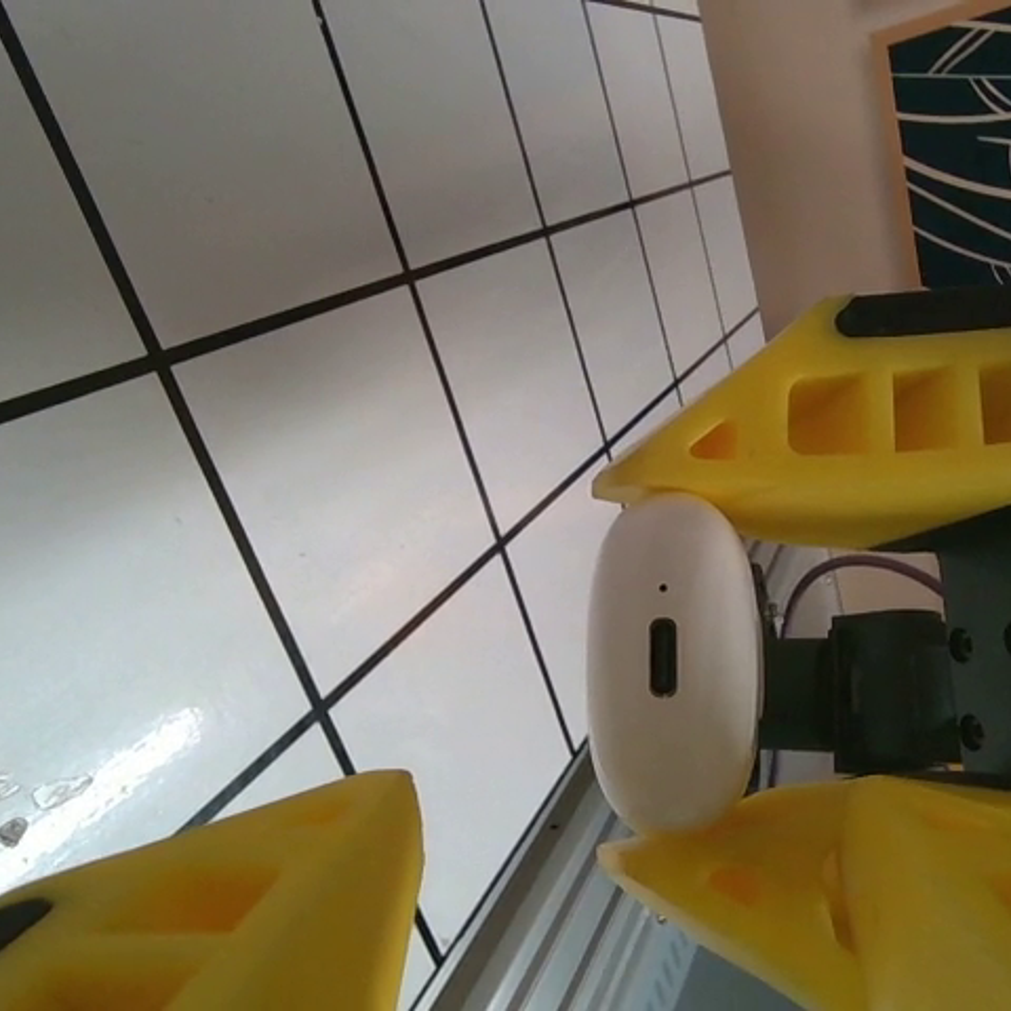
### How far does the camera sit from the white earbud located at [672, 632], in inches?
About 3.8 in.

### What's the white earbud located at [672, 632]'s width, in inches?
About 0.8 in across.

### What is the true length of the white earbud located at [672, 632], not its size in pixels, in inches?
close to 1.6 in

